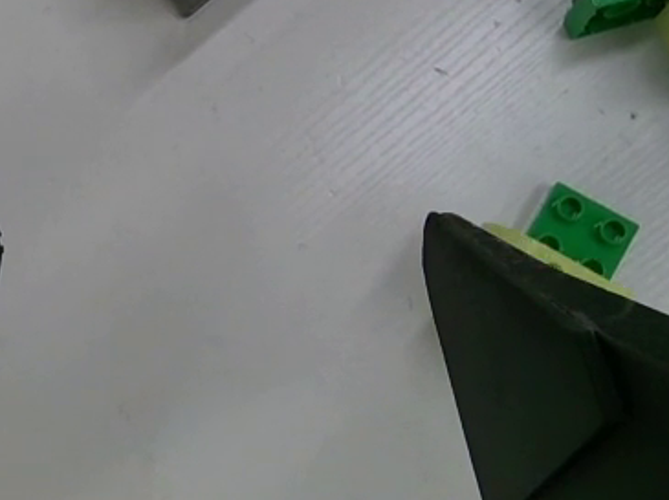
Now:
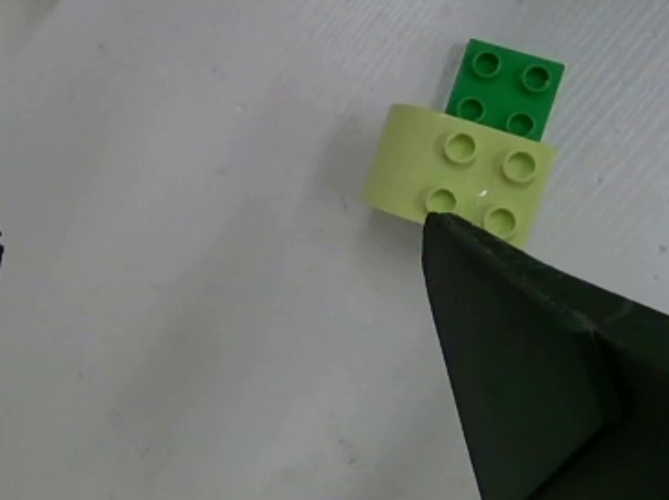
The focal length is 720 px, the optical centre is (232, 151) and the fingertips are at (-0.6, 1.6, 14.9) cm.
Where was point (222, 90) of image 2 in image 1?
[318, 174]
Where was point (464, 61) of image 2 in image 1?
[548, 200]
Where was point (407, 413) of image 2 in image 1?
out of view
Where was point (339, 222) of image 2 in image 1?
[402, 320]
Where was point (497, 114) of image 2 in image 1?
[572, 254]
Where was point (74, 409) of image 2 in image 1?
[102, 442]
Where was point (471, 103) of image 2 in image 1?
[550, 239]
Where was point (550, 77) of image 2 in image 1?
[625, 233]
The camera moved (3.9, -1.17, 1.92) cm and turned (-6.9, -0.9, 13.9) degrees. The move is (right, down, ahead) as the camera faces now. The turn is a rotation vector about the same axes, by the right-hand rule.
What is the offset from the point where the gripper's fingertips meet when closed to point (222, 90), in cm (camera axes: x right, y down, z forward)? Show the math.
In image 1: (318, 174)
Lens distortion: small
Corrected for the turn = (318, 174) rotated by (6.9, 0.9, -13.9) degrees = (322, 65)
Shift in x = 322 - 222 = 100 px
Pixels from centre = 322 - 232 = 90 px
Depth = (focal length · move right - pixels from centre · move ahead) / shift = (720 · 3.9 - 90 · 1.92) / 100 = (2808 - 172.8) / 100 = 2635.2 / 100 = 26.4 cm
Right of the camera = (x - centre x) · depth / focal length = (222 - 232) · 26.4 / 720 = -0.4 cm
Down from the camera = (y - centre y) · depth / focal length = (90 - 151) · 26.4 / 720 = -2.2 cm
From the fingertips = (right, down, depth) - fingertips = (-0.4, -2.2, 26.4) - (-0.6, 1.6, 14.9) = (0.2, -3.8, 11.5) cm
Would the fingertips close on that exact spot? no
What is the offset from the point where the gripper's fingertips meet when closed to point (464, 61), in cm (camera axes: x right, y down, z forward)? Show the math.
In image 1: (548, 200)
Lens distortion: small
Corrected for the turn = (548, 200) rotated by (6.9, 0.9, -13.9) degrees = (555, 34)
Shift in x = 555 - 464 = 91 px
Pixels from centre = 555 - 232 = 323 px
Depth = (focal length · move right - pixels from centre · move ahead) / shift = (720 · 3.9 - 323 · 1.92) / 91 = (2808 - 620.16) / 91 = 2187.84 / 91 = 24.0 cm
Right of the camera = (x - centre x) · depth / focal length = (464 - 232) · 24.0 / 720 = 7.7 cm
Down from the camera = (y - centre y) · depth / focal length = (61 - 151) · 24.0 / 720 = -3.0 cm
From the fingertips = (right, down, depth) - fingertips = (7.7, -3.0, 24.0) - (-0.6, 1.6, 14.9) = (8.3, -4.6, 9.1) cm
Would the fingertips close on that exact spot? no
